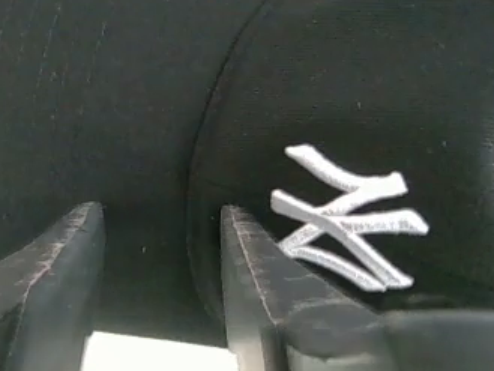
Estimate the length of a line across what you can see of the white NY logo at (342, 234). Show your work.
True span ~ 2.2 cm
Edges: (331, 271), (361, 177)
Span in the image = sqrt((361 - 331)**2 + (271 - 177)**2) = 99 px
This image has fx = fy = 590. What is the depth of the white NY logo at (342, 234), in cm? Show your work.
Depth = focal length * true span / span in the image = 590 * 2.2 / 99 = 13.1 cm
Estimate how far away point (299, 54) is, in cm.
13.6
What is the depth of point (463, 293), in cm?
12.6
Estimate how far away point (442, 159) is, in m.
0.123
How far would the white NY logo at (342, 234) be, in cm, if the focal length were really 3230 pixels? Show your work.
Depth = focal length * true span / span in the image = 3230 * 2.2 / 99 = 71.8 cm
